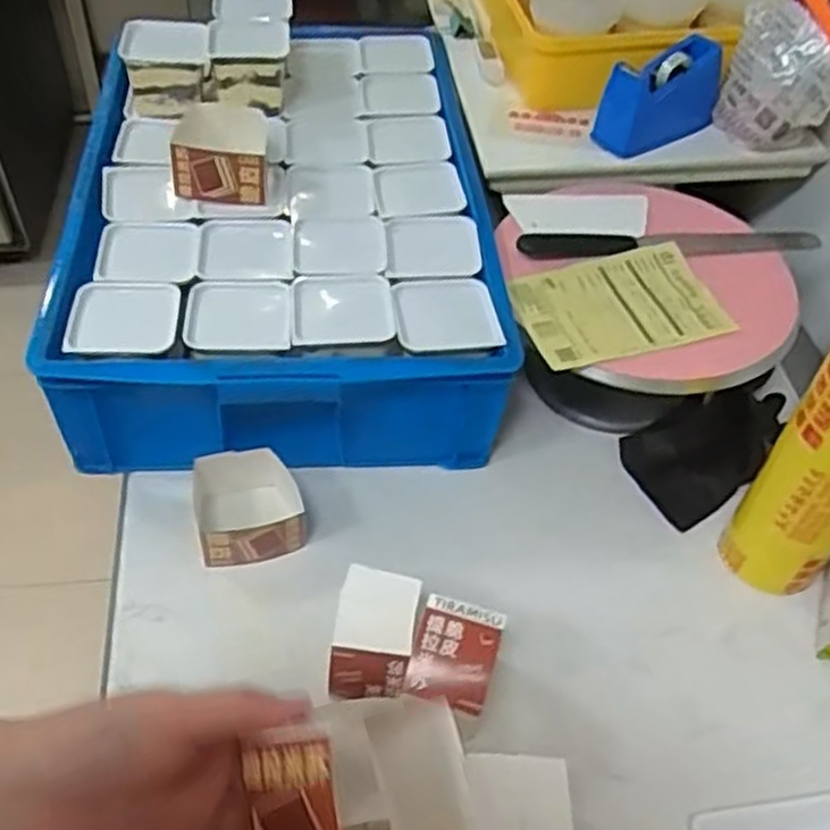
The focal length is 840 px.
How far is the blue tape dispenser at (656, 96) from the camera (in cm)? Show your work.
Edge pixels: (591, 128), (721, 77)
Actual size across the view ≈ 15.6 cm
Size in the image = √((721 - 591)² + (128 - 77)²) = 140 px
Depth = focal length · actual size / size in the image = 840 · 15.6 / 140 = 93.6 cm
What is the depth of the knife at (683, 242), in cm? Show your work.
Edge pixels: (516, 247), (821, 244)
Actual size across the view ≈ 31.1 cm
Size in the image = √((821 - 516)² + (247 - 244)²) = 305 px
Depth = focal length · actual size / size in the image = 840 · 31.1 / 305 = 85.7 cm
